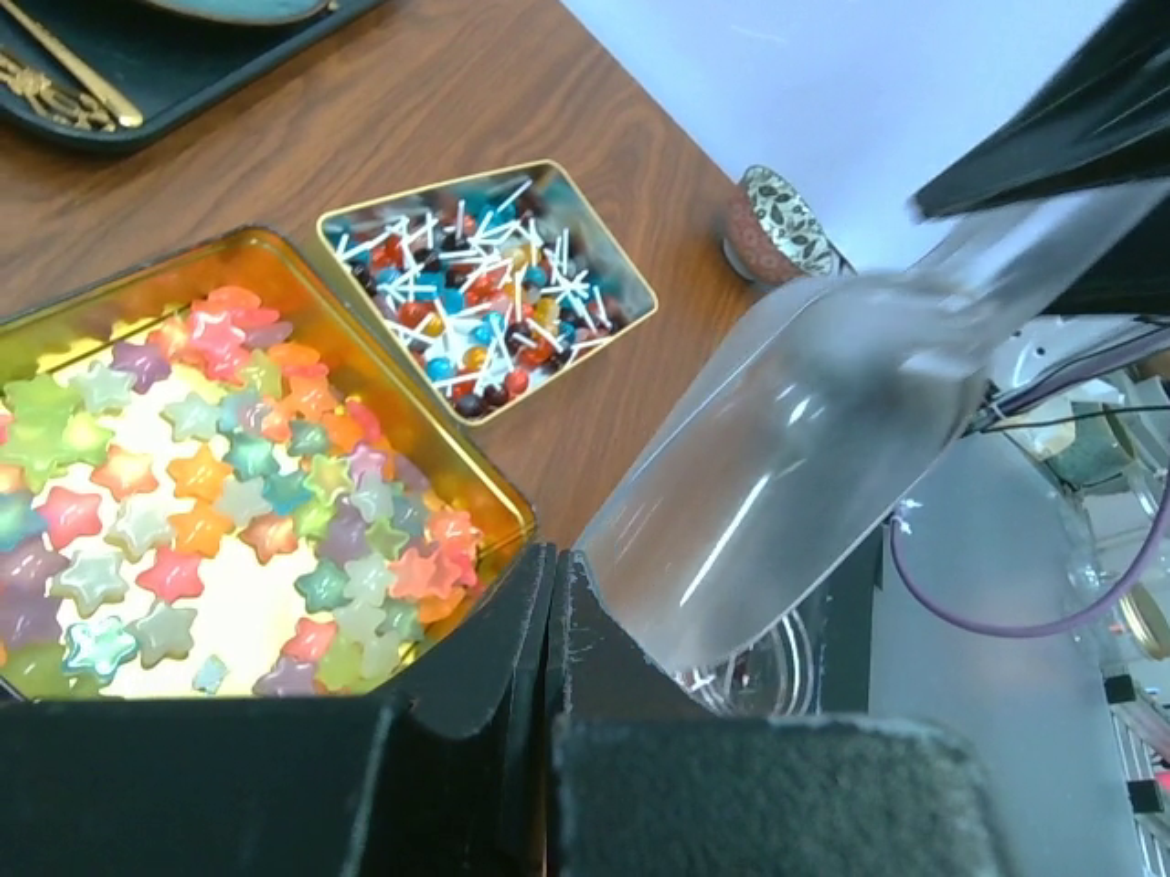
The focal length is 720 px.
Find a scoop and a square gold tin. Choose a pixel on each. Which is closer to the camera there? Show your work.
Scoop: pixel (843, 384), depth ~ 15.3 cm
Square gold tin: pixel (571, 211), depth ~ 44.9 cm
Compare the depths: 15.3 < 44.9
Closer: scoop
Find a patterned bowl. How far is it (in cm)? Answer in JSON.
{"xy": [777, 245], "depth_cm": 58.1}
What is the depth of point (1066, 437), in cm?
93.0
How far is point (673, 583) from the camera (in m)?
0.154
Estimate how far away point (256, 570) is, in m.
0.270
